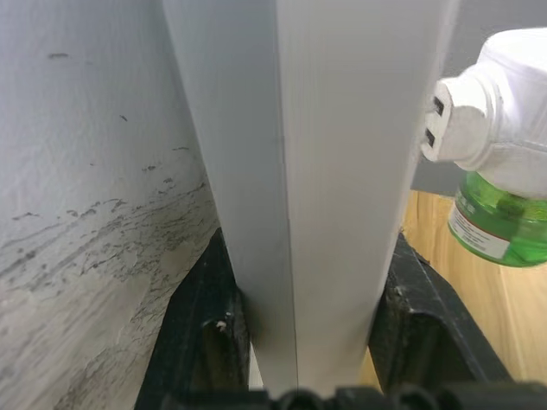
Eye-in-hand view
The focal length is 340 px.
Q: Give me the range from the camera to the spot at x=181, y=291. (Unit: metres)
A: approximately 0.07 metres
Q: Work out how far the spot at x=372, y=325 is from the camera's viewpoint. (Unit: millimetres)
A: approximately 73 millimetres
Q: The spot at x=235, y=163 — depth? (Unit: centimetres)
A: approximately 5 centimetres
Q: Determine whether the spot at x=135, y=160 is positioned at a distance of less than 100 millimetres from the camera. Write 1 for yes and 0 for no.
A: 1
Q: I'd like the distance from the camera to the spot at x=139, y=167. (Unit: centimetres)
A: approximately 8 centimetres
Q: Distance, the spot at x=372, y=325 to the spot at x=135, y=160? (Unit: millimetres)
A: approximately 63 millimetres
